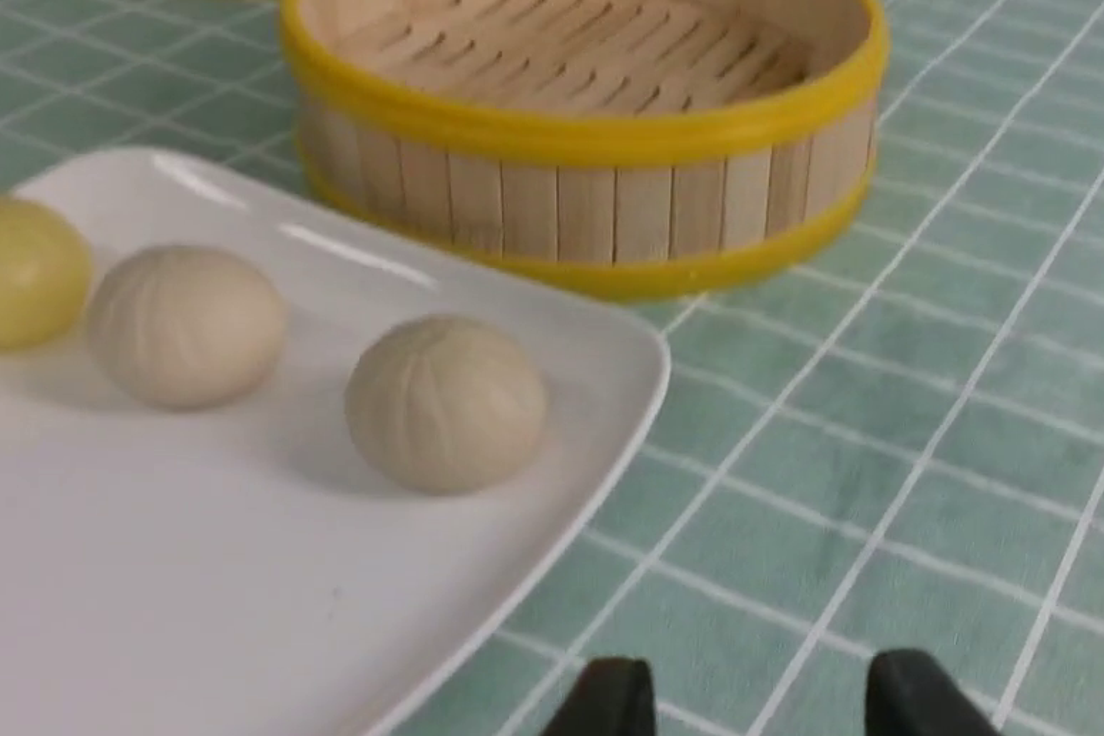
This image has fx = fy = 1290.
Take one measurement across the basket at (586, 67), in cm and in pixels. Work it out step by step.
Real span: about 20.0 cm
Edge pixels: (295, 74), (875, 122)
Span in the image = sqrt((875 - 295)^2 + (122 - 74)^2) = 582 px
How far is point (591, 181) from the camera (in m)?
0.408
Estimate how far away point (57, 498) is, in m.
0.341
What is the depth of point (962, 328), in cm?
43.7
